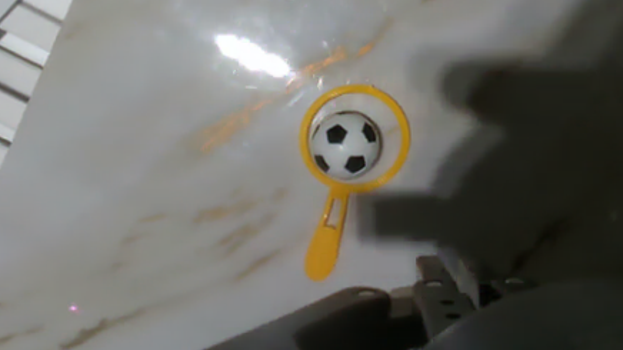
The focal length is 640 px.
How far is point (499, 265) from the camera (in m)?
0.359
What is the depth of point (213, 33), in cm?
34.9
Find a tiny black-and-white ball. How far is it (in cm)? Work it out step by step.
Location: (346, 145)
Opposite edges: (309, 147), (380, 147)
Size in the image = 380 − 309 = 71 px
True size ≈ 3.6 cm
Depth = focal length × true size ÷ size in the image = 640 × 3.6 ÷ 71 = 32.5 cm
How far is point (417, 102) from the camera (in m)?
0.351
